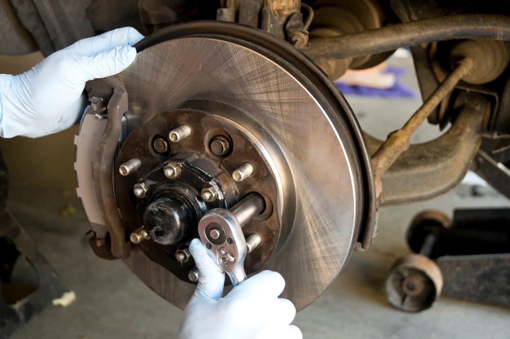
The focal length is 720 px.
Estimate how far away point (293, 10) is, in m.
0.74
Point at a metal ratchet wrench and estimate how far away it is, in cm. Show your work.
Position in the image: (230, 235)
Edge pixels: (222, 268), (247, 195)
Apparent size = sqrt((247 - 222)^2 + (268 - 195)^2) = 77 px
Actual size: about 7.2 cm
Distance = focal length * actual size / apparent size = 720 * 7.2 / 77 = 67.3 cm
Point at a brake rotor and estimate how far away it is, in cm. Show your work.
Position in the image: (272, 128)
Edge pixels: (158, 32), (347, 257)
Apparent size = sqrt((347 - 158)^2 + (257 - 32)^2) = 294 px
Actual size: about 28.7 cm
Distance = focal length * actual size / apparent size = 720 * 28.7 / 294 = 70.3 cm
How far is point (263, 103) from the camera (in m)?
0.69
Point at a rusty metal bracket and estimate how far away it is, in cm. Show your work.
Position in the image: (107, 164)
Edge pixels: (111, 76), (114, 256)
Apparent size = sqrt((114 - 111)^2 + (256 - 76)^2) = 180 px
Actual size: about 18.4 cm
Distance = focal length * actual size / apparent size = 720 * 18.4 / 180 = 73.6 cm
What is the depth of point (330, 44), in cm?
81.9
